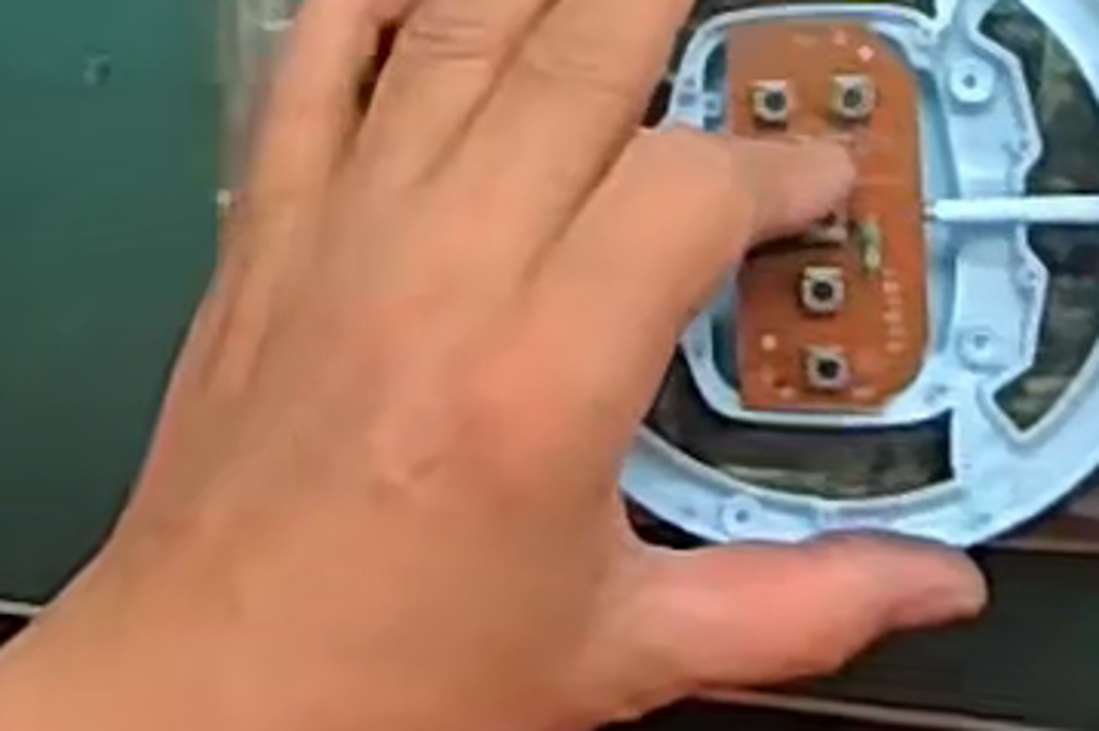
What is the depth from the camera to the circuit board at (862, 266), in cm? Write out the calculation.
Edges: (821, 16), (835, 415)
Actual size across the line of sight ≈ 6.3 cm
Apparent size = √((835 - 821)² + (415 - 16)²) = 399 px
Focal length ≈ 2060 px
Distance = focal length × actual size / apparent size = 2060 × 6.3 / 399 = 32.5 cm
